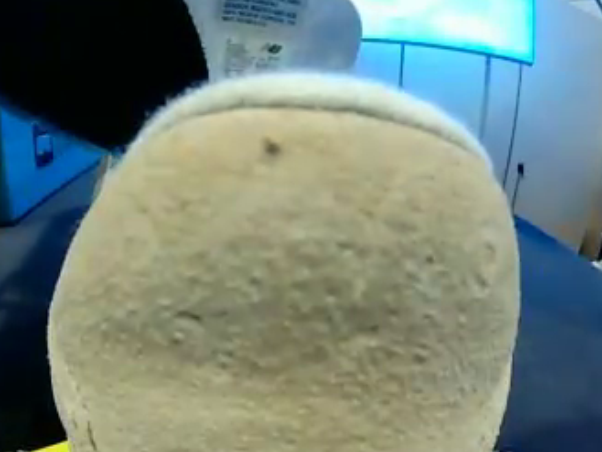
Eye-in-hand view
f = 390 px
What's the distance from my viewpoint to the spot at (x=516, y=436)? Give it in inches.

about 5.3 inches

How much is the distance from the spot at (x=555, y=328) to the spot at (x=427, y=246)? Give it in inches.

about 10.1 inches

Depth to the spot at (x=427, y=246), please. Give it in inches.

about 1.7 inches

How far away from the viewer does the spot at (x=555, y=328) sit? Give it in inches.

about 8.9 inches

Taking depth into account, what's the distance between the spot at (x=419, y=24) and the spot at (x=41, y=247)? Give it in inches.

about 67.7 inches

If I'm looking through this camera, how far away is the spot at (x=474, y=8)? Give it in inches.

about 53.5 inches

